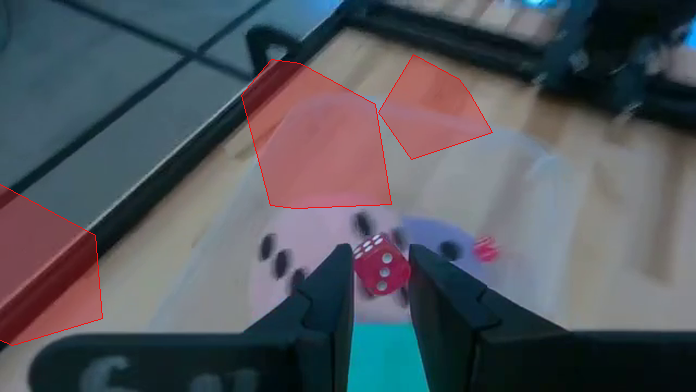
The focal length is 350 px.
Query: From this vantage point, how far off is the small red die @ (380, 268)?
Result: It's 0.103m away.
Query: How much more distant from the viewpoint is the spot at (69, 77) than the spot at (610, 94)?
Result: Close to 1.529m.
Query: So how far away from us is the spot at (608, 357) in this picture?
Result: Depth: 0.035m.
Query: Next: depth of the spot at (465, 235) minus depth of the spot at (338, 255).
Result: By about 0.171m.
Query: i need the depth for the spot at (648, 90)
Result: 0.424m or so.
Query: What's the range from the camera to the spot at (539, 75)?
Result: 0.453m.
